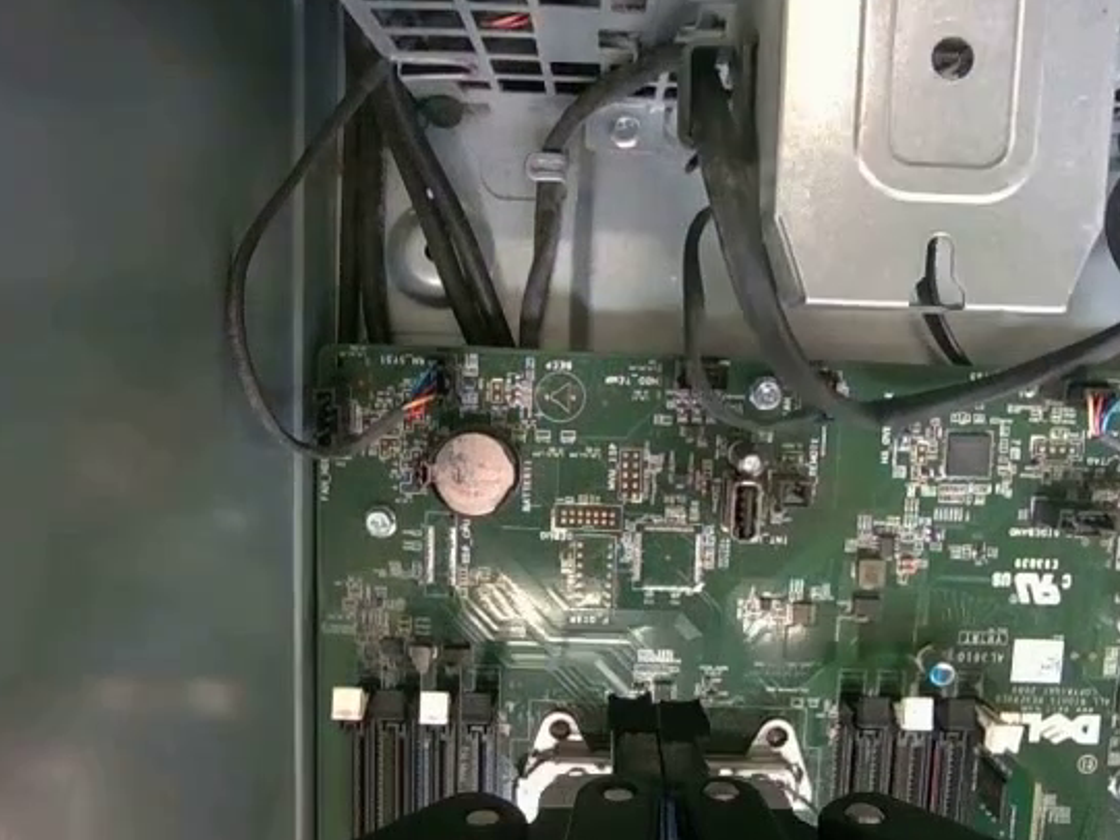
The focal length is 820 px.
Q1. in the photo, does the motherboard seen at (570, 607) have to go down or up to get to the coin battery?
Options: up | down
A1. up

Q2. Looking at this image, is the coin battery too wide for a gripper whose fingers open to 0.04 meters?
Options: Yes | No
A2. No

